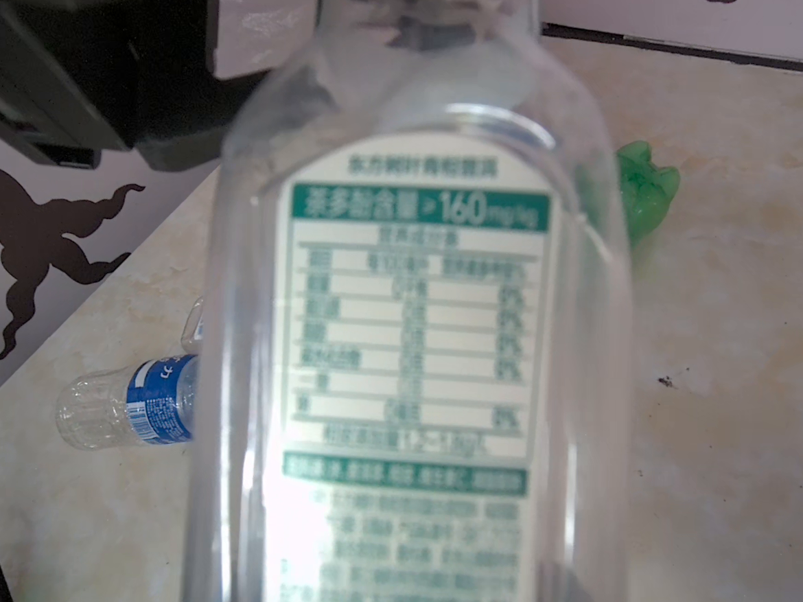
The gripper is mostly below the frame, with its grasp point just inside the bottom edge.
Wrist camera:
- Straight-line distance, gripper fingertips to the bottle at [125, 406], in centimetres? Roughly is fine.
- ~32 cm
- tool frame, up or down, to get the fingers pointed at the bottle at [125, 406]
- down
